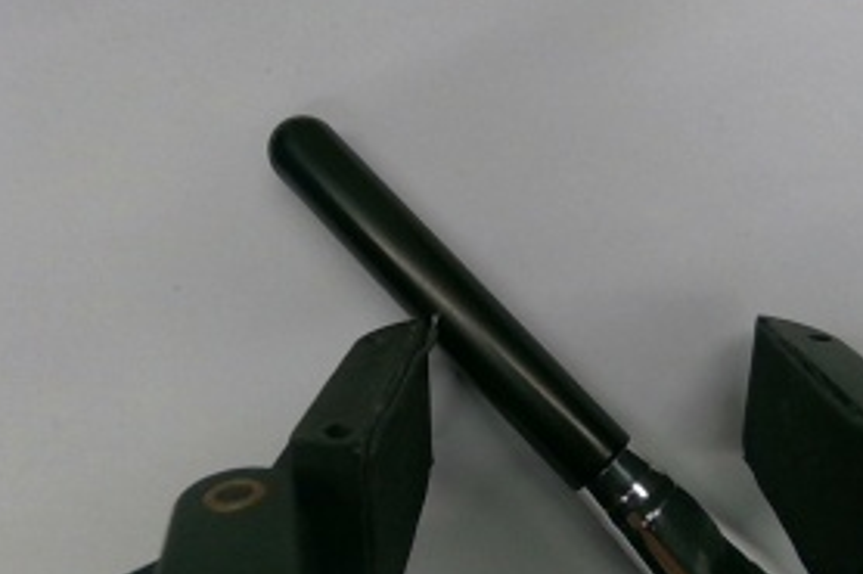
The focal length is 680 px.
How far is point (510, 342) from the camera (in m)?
0.102
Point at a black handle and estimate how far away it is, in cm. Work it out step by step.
Position in the image: (541, 401)
Edge pixels: (278, 127), (603, 465)
Size in the image = sqrt((603 - 278)^2 + (465 - 127)^2) = 469 px
Physical size ≈ 7.3 cm
Depth = focal length * physical size / size in the image = 680 * 7.3 / 469 = 10.6 cm
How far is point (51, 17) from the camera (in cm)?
11.9
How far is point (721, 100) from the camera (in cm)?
11.0
